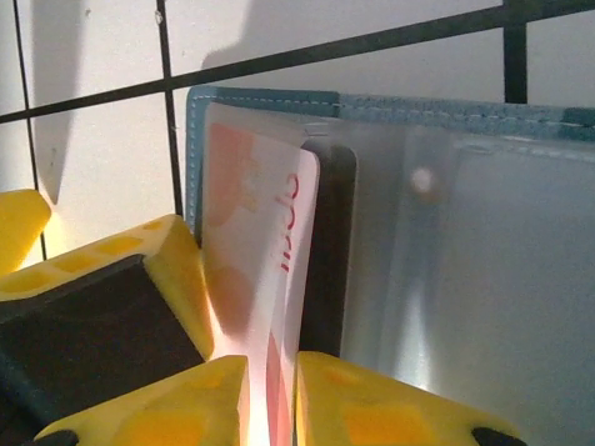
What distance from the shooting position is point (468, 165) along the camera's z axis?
3.94 inches

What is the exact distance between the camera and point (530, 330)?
9.9 cm

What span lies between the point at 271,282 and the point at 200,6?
0.084 meters

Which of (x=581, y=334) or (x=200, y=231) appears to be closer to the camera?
(x=581, y=334)

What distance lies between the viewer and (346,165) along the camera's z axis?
112mm

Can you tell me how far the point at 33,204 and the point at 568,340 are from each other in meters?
0.196

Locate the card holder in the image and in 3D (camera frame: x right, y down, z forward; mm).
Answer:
[448,269], at (31, 10, 106)

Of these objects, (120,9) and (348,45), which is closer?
(348,45)

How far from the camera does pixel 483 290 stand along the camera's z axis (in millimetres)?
103

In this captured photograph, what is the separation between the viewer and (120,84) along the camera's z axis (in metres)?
0.165

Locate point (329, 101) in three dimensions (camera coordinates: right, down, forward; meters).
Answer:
(0.007, -0.028, 0.116)

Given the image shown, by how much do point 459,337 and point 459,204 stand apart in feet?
0.093

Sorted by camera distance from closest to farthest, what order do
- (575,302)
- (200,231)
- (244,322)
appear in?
1. (575,302)
2. (244,322)
3. (200,231)

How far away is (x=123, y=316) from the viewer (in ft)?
0.336

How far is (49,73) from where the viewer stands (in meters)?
0.193

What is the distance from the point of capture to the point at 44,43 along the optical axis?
7.55 inches

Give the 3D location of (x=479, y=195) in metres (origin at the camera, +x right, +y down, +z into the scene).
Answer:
(0.036, -0.006, 0.100)

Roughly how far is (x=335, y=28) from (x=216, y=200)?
50 mm
